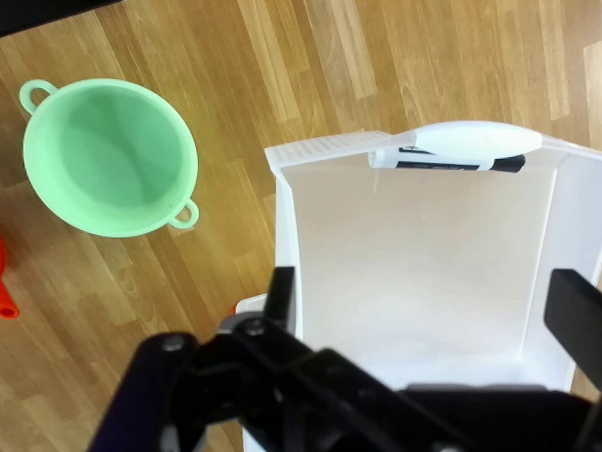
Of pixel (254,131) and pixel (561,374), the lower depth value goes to pixel (561,374).
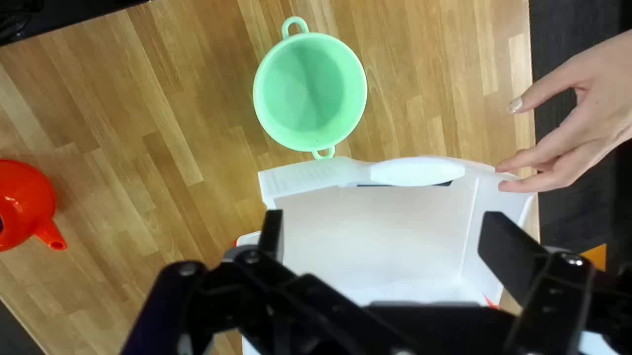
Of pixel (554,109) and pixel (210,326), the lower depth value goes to pixel (210,326).
